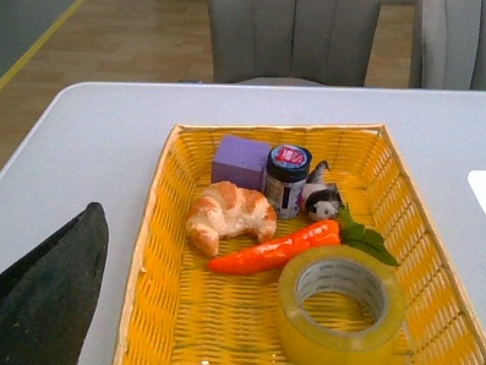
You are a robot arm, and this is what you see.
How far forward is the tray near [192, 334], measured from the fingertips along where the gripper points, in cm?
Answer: 20.1 centimetres.
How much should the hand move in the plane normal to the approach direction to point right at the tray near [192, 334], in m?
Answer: Left by 0.063 metres; down by 0.309 metres.
